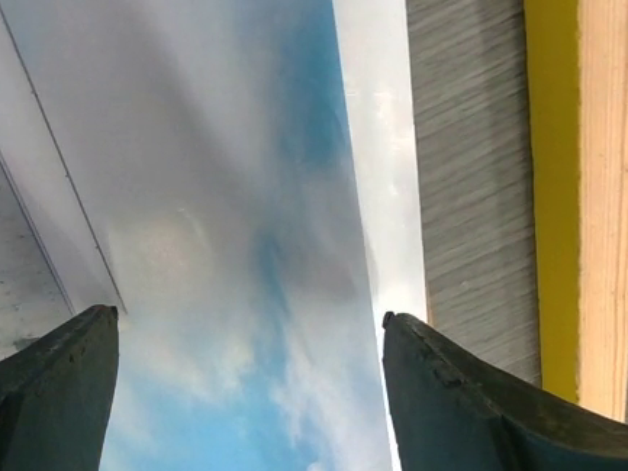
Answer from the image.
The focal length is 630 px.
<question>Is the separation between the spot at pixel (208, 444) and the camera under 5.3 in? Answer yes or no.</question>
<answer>No.</answer>
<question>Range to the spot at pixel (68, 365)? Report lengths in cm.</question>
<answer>10.6 cm.</answer>
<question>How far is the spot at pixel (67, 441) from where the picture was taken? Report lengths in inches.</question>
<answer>4.1 in.</answer>
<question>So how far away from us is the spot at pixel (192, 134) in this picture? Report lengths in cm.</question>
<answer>13.2 cm.</answer>
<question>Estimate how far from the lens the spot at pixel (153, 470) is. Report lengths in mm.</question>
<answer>185 mm.</answer>
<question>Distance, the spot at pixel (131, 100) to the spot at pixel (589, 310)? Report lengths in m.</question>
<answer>0.126 m.</answer>
